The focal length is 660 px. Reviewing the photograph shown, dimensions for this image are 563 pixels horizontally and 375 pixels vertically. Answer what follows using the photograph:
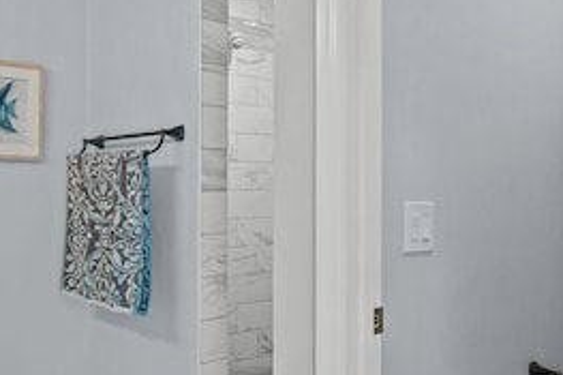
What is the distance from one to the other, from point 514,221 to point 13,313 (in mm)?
1974

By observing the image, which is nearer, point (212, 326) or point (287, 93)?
point (287, 93)

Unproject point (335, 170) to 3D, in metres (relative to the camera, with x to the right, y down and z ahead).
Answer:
(0.10, -0.03, 1.42)

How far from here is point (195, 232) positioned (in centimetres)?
244

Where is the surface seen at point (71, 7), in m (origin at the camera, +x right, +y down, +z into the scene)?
(-0.95, -0.81, 2.90)

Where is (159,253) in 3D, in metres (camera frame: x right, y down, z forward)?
(-0.49, 0.27, 2.60)

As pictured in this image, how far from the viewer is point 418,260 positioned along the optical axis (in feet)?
5.70

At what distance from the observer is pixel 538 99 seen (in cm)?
220

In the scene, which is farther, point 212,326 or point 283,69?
point 212,326

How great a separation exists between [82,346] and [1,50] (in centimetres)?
136

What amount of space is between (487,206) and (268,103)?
6.52ft

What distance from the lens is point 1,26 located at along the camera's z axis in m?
2.67

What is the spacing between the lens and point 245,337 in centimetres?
365

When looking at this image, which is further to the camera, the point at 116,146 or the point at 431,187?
the point at 116,146

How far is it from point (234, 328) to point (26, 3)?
1.96 m

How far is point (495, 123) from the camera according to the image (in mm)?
2018

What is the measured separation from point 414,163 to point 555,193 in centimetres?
78

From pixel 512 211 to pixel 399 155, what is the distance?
578 mm

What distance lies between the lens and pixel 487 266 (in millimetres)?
1978

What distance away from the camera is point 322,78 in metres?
1.45

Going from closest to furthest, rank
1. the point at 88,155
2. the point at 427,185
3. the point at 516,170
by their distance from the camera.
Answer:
the point at 427,185 → the point at 516,170 → the point at 88,155

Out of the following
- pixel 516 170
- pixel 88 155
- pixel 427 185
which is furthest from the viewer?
pixel 88 155

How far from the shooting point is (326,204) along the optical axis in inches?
56.5
